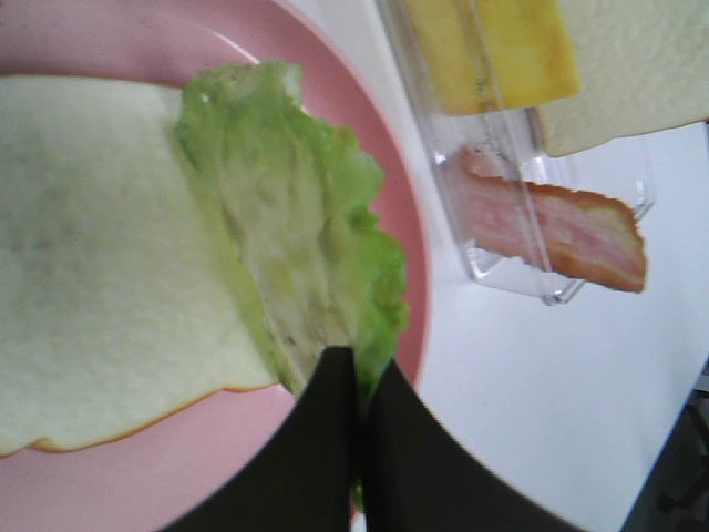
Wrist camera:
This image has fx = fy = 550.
the spot at 45,226 → the spot at 140,431 length (cm) = 7.1
distance from the spot at 387,498 to the spot at 212,244 (cm) = 12.6
larger camera distance the spot at 404,207 or the spot at 39,423 = spot at 404,207
lens-to-spot at 45,226 distance (cm) = 15.6
